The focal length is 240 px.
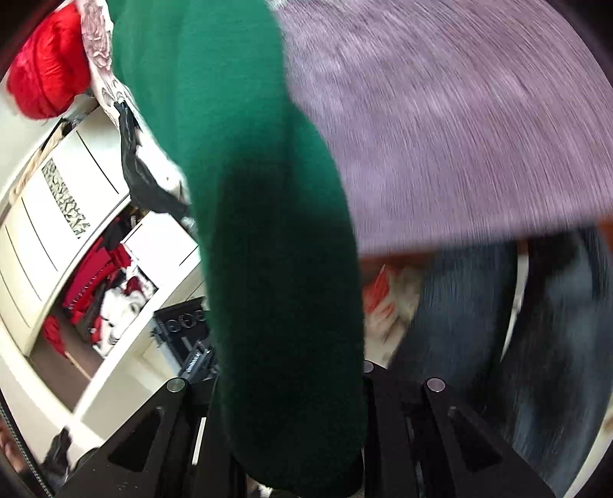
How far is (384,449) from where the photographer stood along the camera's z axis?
4.5 cm

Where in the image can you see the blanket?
(459, 115)

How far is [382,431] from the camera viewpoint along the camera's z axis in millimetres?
51

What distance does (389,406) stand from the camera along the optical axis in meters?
0.06

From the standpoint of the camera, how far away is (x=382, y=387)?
0.07 meters

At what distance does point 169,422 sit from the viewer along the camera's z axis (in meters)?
0.05

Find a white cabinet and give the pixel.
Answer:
(58,230)

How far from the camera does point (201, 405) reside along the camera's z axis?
0.07 metres

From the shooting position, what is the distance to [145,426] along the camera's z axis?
0.156 feet
